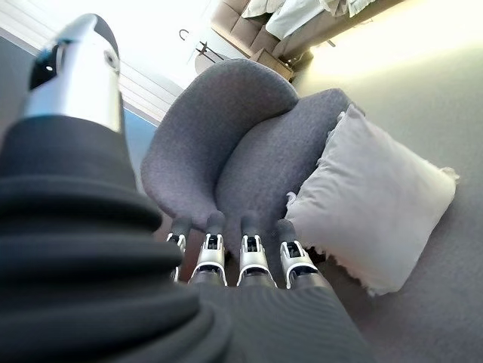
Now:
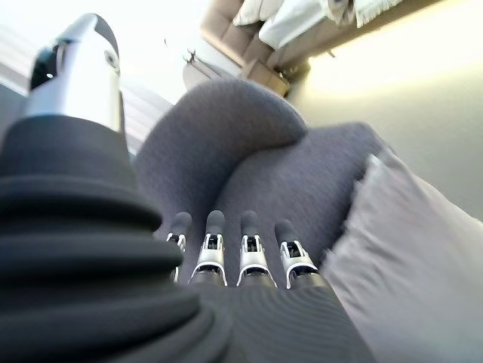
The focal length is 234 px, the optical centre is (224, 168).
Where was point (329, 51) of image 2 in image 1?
[329, 40]
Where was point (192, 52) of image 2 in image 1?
[204, 43]
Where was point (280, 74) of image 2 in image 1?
[285, 63]
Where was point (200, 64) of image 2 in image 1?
[211, 54]
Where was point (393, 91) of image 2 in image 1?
[379, 73]
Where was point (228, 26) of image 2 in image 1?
[237, 18]
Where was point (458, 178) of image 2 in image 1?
[419, 137]
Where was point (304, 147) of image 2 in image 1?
[294, 112]
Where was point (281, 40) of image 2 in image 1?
[285, 31]
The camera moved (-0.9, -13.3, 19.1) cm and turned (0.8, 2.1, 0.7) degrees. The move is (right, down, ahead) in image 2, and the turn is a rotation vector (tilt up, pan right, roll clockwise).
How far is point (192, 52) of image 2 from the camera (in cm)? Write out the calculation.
Same point in image 1: (204, 43)
Lens distortion: small
Without the rotation = (204, 43) rotated by (-0.8, -2.1, -0.7) degrees = (194, 47)
Shift in y = 47 - 52 = -5 px, too small to triangulate
Estimated depth: about 178.8 cm
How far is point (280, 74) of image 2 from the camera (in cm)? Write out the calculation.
Same point in image 1: (285, 63)
Lens distortion: small
Without the rotation = (285, 63) rotated by (-0.8, -2.1, -0.7) degrees = (274, 67)
Shift in y = 67 - 74 = -7 px, too small to triangulate
Estimated depth: about 186.1 cm
